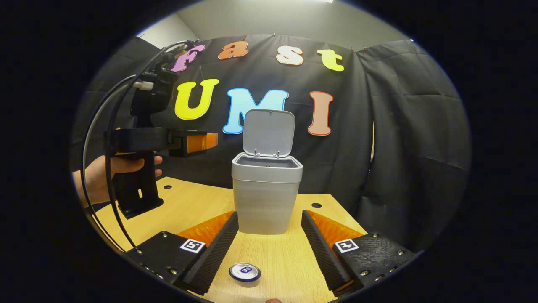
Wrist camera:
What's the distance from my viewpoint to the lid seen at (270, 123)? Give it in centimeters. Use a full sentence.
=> The lid seen at (270, 123) has a depth from the camera of 48.2 centimeters.
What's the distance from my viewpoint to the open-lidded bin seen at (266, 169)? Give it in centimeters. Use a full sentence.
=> The open-lidded bin seen at (266, 169) has a depth from the camera of 32.5 centimeters.
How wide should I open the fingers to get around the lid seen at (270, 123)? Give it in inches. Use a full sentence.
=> The estimated width of the lid seen at (270, 123) is 7.5 inches.
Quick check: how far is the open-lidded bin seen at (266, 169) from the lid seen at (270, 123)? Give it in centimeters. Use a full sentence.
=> The actual distance between the open-lidded bin seen at (266, 169) and the lid seen at (270, 123) is close to 23.5 centimeters.
